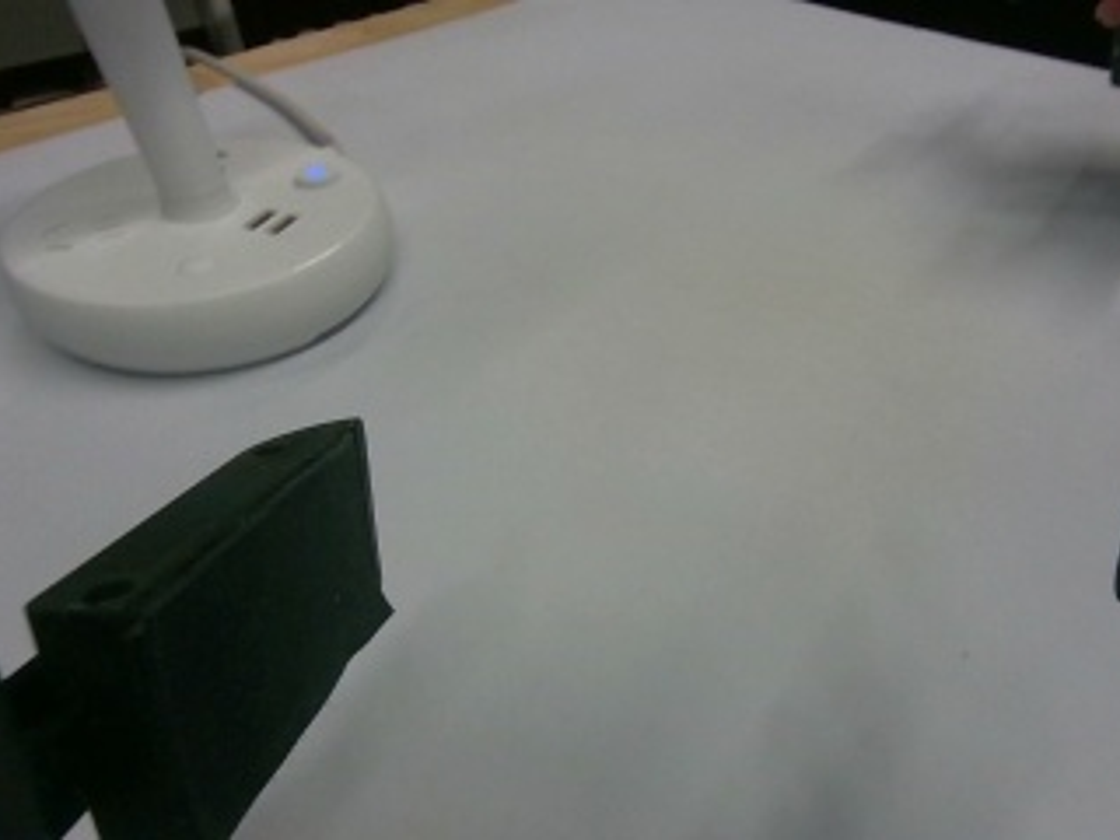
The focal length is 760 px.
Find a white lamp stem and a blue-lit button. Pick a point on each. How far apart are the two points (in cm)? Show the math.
White lamp stem: pixel (141, 89), depth ~ 22.1 cm
Blue-lit button: pixel (316, 173), depth ~ 27.3 cm
Offset across the image ~ 2.8 cm
Depth offset = 27.3 - 22.1 = 5.2 cm
Total distance = sqrt(offset across the image**2 + depth offset**2) = sqrt(2.8**2 + 5.2**2) = 5.9 cm
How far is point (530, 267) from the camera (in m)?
0.293
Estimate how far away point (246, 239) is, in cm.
24.3
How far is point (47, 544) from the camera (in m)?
0.186
